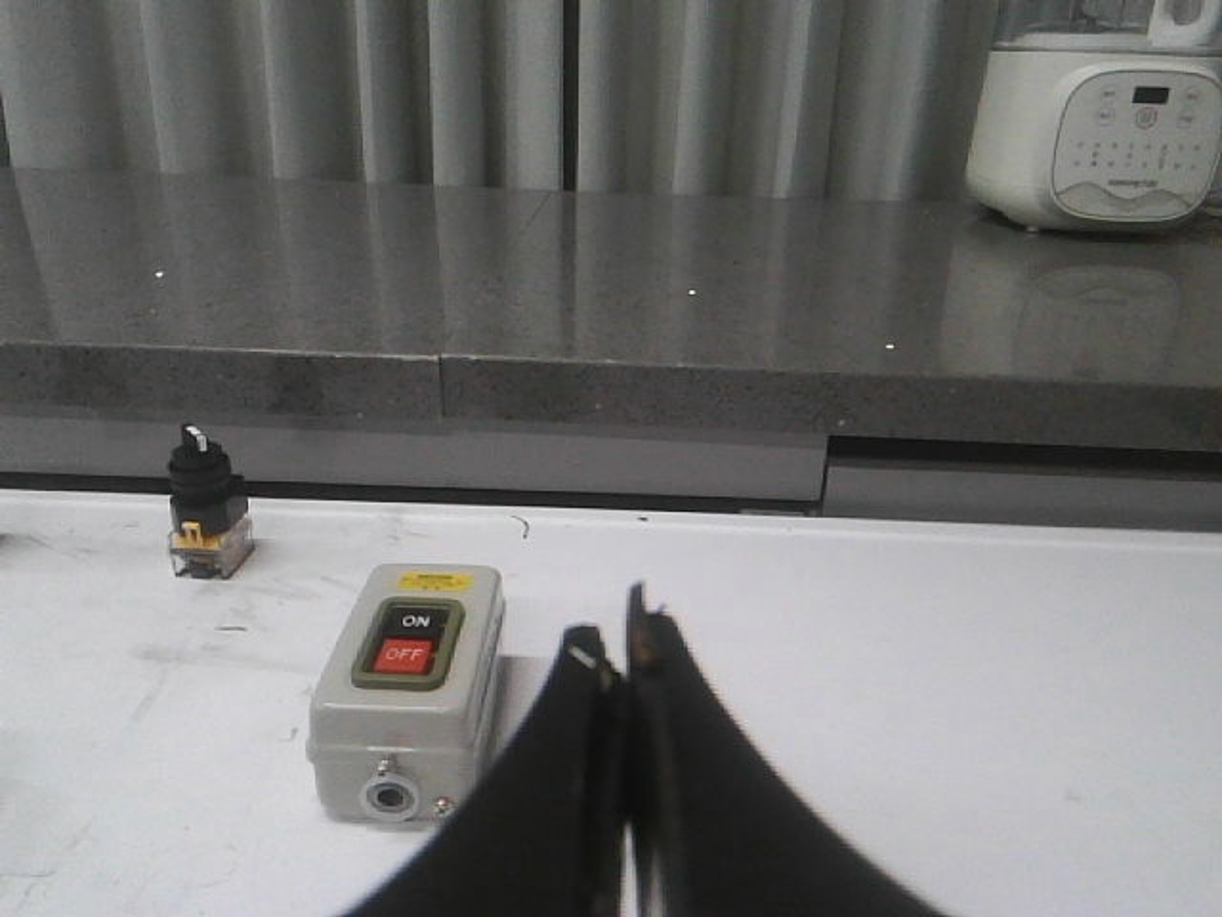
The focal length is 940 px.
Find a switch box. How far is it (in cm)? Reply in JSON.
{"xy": [405, 698], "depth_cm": 32.4}
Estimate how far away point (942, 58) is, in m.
1.05
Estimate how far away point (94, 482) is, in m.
0.57
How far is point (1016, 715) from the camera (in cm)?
40.1
